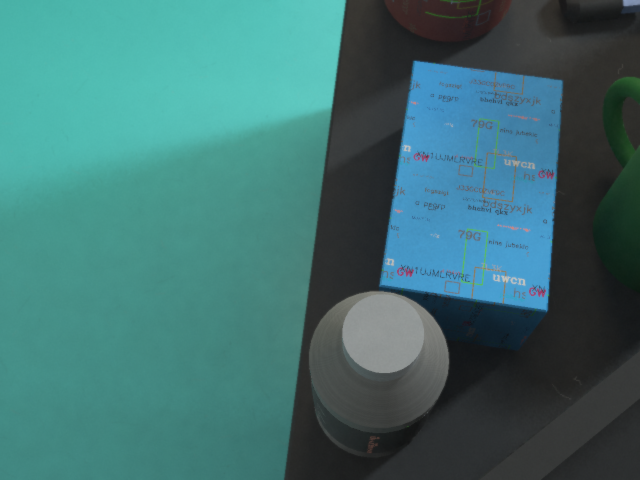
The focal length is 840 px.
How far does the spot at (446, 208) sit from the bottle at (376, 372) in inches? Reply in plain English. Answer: Between the bottle at (376, 372) and the spot at (446, 208), the distance is 4.3 inches.
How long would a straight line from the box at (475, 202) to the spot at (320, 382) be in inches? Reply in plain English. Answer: The box at (475, 202) and the spot at (320, 382) sit about 4.5 inches from each other.
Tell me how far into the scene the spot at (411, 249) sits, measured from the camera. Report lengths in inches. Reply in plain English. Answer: The depth of the spot at (411, 249) is 14.7 inches.
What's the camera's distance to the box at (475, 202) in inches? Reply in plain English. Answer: The photo places the box at (475, 202) at a depth of 15.1 inches.
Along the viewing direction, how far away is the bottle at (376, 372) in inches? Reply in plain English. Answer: The z-distance from the camera to the bottle at (376, 372) is 11.9 inches.
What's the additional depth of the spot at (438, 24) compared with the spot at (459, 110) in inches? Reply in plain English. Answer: The range offset of the spot at (438, 24) beyond the spot at (459, 110) is 2.9 inches.
